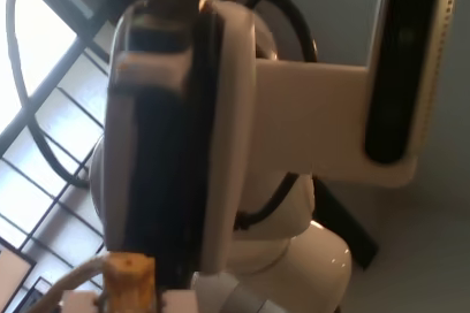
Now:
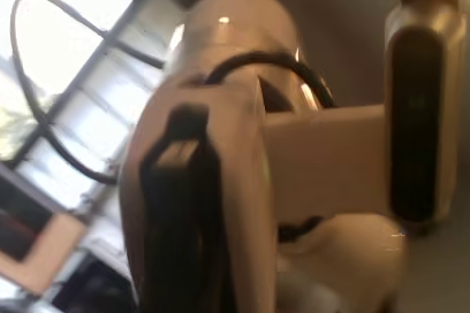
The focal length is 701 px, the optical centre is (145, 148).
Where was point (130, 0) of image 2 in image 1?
[76, 37]
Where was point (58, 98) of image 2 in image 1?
[2, 134]
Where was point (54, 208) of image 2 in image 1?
out of view
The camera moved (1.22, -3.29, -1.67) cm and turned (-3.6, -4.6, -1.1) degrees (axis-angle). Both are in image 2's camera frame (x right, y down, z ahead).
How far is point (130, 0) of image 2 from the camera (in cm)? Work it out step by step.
Match in image 1: (76, 37)
Lens distortion: small
Without the rotation = (76, 37) rotated by (3.6, 4.6, 1.1) degrees = (135, -9)
Shift in y = -9 - 0 = -9 px, too small to triangulate
Depth ≈ 248.6 cm
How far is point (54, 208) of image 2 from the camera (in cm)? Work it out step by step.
Match in image 1: out of view, so can't triangulate
Depth ≈ 218.6 cm
